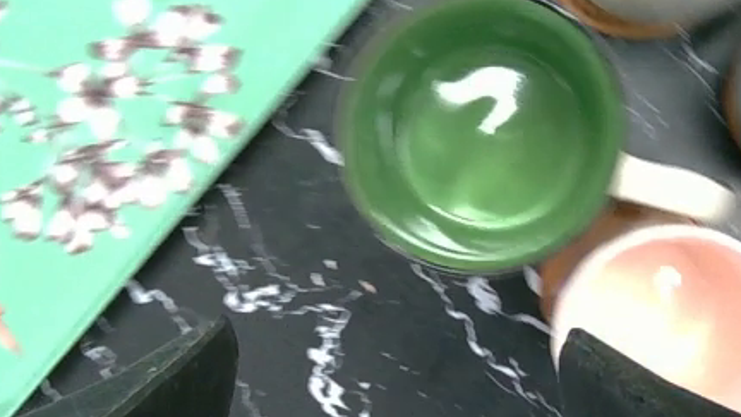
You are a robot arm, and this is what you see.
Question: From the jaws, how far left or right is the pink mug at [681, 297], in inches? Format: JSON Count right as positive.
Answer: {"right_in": 4.8}

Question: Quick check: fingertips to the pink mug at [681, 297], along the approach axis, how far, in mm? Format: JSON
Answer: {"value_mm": 90}

